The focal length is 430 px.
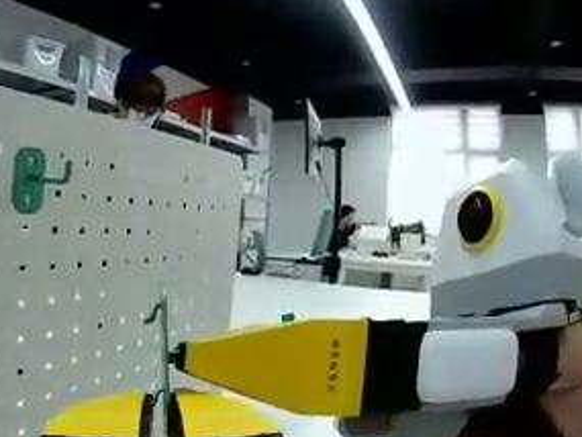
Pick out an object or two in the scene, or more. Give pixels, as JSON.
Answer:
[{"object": "thin wire hook", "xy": [164, 346]}]

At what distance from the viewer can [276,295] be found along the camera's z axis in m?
1.68

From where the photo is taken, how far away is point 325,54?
4.27 m

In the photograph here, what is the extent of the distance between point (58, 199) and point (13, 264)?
0.06 metres

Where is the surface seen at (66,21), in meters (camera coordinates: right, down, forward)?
(-1.769, -1.652, 2.942)

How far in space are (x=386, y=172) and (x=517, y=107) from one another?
2257mm

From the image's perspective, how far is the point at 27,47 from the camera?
2.09 meters

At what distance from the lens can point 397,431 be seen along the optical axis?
0.12 m

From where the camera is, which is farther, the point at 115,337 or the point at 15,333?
the point at 115,337

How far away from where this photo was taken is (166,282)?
1.293 feet

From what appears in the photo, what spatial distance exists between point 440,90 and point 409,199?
1453 mm

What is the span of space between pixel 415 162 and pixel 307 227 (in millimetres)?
1724

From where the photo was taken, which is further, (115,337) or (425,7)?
(425,7)

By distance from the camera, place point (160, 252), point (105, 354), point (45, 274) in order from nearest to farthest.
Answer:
point (45, 274) → point (105, 354) → point (160, 252)

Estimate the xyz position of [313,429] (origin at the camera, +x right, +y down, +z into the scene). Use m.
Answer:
(0.052, 0.307, 0.588)

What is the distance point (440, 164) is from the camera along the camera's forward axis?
554.4 centimetres

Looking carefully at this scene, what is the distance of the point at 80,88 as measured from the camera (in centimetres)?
236.5

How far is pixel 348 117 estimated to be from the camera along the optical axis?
588.2 centimetres
